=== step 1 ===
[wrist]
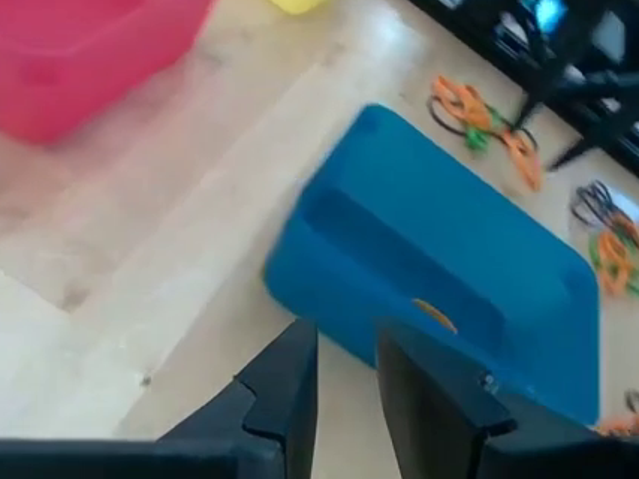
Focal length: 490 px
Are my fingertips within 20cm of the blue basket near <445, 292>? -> no
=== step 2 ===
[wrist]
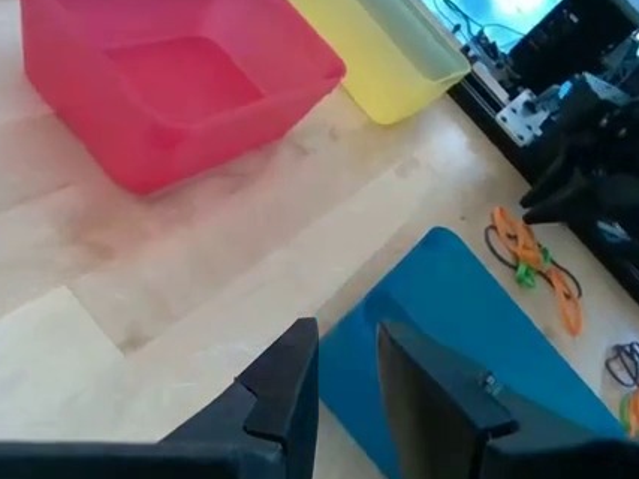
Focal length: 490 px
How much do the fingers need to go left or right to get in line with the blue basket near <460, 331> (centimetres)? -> The left/right displacement of the blue basket near <460, 331> relative to the tool tip is 10.2cm right.
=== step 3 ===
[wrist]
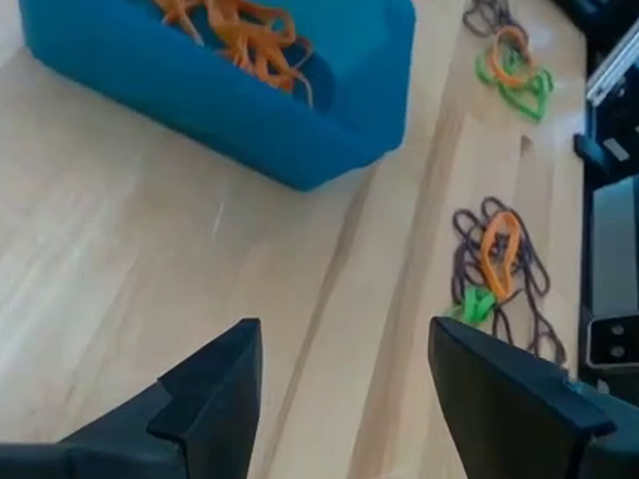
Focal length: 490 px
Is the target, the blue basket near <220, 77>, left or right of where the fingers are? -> With the gripper as reference, the blue basket near <220, 77> sits to the left.
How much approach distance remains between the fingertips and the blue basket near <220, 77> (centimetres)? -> To be level with the blue basket near <220, 77>, the gripper must still advance 12.4cm.
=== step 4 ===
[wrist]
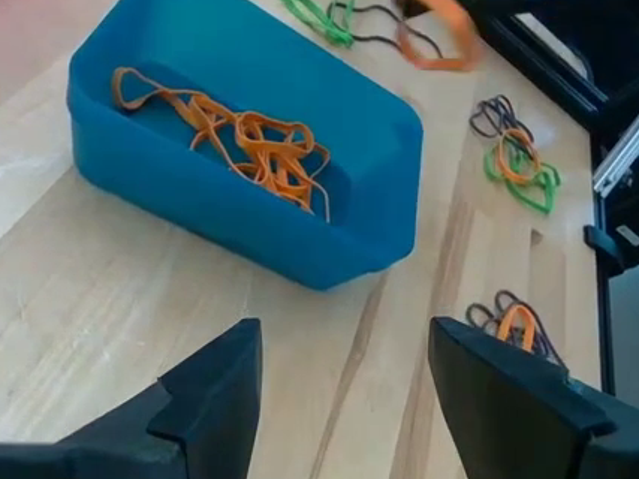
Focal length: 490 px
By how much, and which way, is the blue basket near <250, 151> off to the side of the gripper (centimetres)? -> The TCP must translate sideways to align with the blue basket near <250, 151>, by 4.0cm left.
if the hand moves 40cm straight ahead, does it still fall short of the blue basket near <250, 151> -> no
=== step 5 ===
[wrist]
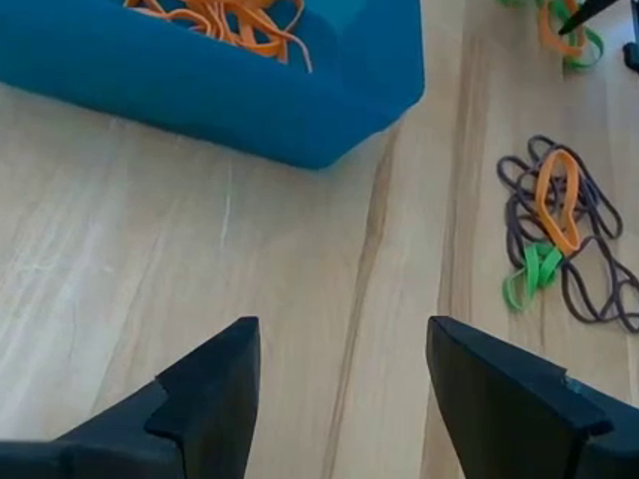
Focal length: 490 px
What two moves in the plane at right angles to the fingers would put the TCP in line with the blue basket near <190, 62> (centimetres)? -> To aim the arm at the blue basket near <190, 62>, jog it 4.9cm left and 6.3cm up.
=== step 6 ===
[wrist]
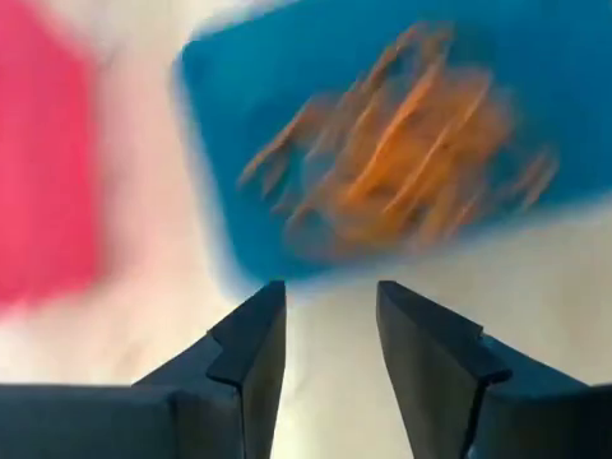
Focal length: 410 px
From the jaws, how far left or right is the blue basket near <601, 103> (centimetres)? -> The left/right displacement of the blue basket near <601, 103> relative to the tool tip is 12.7cm right.
